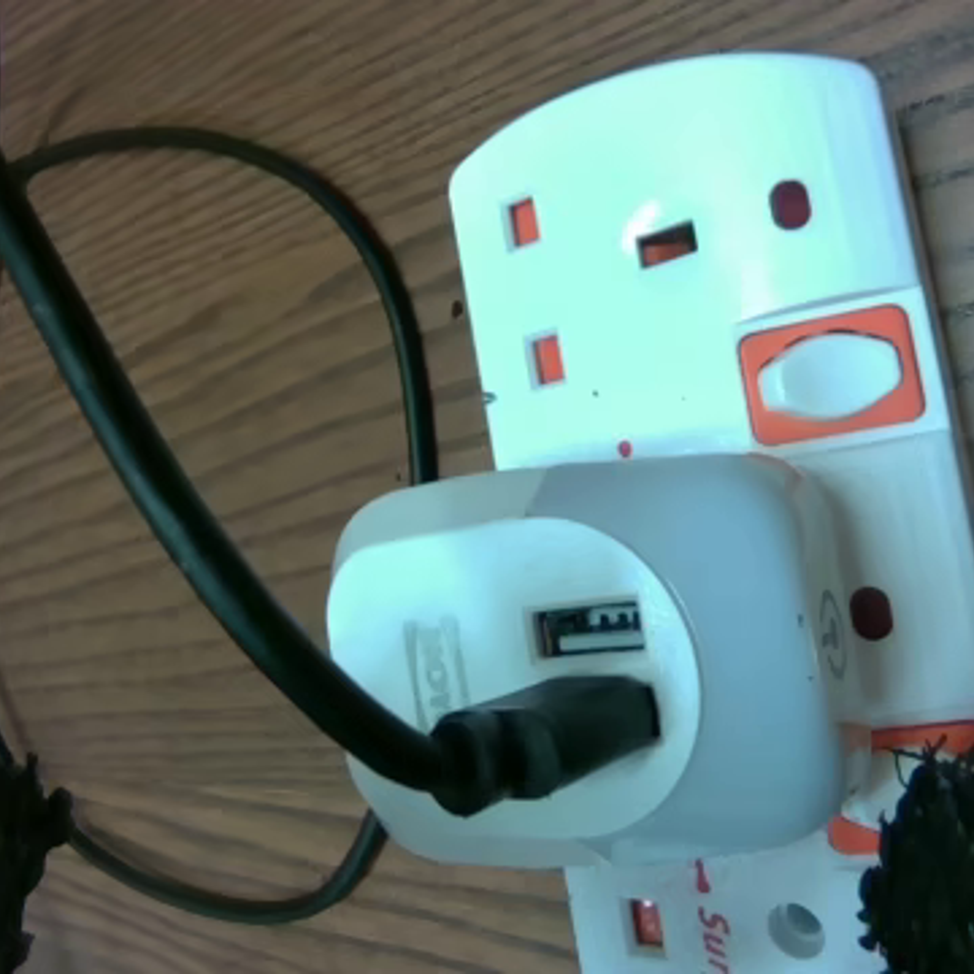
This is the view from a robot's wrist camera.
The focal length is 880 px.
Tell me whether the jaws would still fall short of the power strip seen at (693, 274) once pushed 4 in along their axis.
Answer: no
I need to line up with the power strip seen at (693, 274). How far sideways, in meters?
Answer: Compared with the fingertips, the power strip seen at (693, 274) sits off to the side by 0.030 m right.
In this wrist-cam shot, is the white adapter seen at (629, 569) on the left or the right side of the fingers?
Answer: The side of the gripper that the white adapter seen at (629, 569) is on is the right.
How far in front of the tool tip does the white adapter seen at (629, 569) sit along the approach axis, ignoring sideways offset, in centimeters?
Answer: For the fingertips to be even with the white adapter seen at (629, 569), the arm must advance 0.9 cm.
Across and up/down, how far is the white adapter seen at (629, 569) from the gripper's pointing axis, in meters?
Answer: In gripper coordinates, pointing the fingers straight at the white adapter seen at (629, 569) calls for a shift of 0.017 m right and 0.024 m up.
